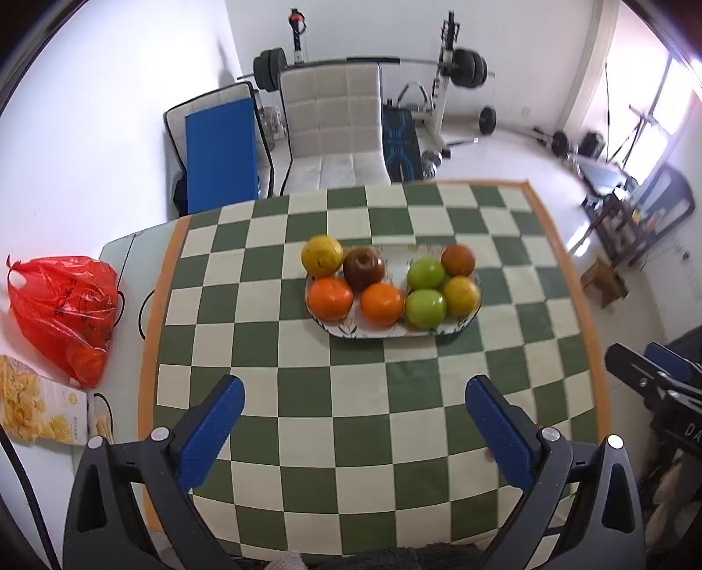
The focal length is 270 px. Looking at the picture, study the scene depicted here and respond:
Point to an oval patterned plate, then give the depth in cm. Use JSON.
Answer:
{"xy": [352, 332], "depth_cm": 37.8}

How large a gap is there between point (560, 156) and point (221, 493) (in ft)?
10.234

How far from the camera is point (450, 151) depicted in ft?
5.582

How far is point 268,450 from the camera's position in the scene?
0.325m

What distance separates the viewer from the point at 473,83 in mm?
1192

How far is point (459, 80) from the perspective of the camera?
124.0 centimetres

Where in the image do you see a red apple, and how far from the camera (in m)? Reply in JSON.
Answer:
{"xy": [363, 269], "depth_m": 0.374}

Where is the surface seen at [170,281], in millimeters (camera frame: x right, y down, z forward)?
(-369, -34, 450)

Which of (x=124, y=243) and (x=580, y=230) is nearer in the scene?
(x=124, y=243)

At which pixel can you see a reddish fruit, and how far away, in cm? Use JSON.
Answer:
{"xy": [458, 259], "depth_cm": 37.3}

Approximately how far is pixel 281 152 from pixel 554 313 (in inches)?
77.90

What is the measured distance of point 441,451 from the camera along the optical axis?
318 mm

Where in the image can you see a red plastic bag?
(66, 307)

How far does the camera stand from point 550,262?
1.451ft

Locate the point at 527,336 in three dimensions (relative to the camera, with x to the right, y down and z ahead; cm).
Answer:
(29.2, 6.6, 38.1)

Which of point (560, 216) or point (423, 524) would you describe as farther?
point (560, 216)

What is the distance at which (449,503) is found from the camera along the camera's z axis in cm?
28.1

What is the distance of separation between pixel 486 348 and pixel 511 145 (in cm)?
235.3

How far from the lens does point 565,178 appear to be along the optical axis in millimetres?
1651

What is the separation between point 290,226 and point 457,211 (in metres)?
0.334

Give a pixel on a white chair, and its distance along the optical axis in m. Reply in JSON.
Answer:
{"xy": [334, 127], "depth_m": 0.940}

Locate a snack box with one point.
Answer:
[34, 413]

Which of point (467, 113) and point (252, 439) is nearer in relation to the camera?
point (252, 439)
